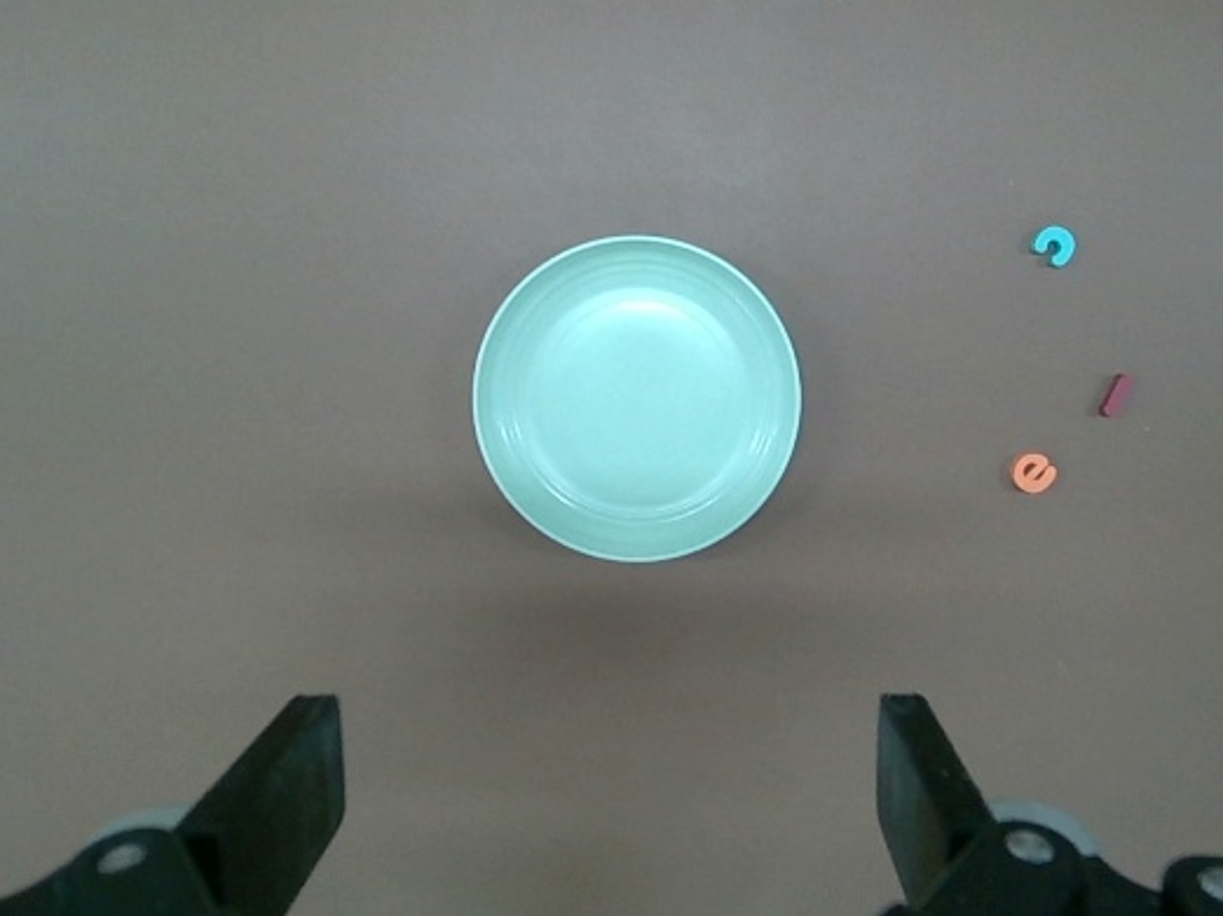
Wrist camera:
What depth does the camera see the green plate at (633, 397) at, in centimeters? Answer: I'd estimate 56.3 centimeters.
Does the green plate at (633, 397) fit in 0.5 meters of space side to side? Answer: yes
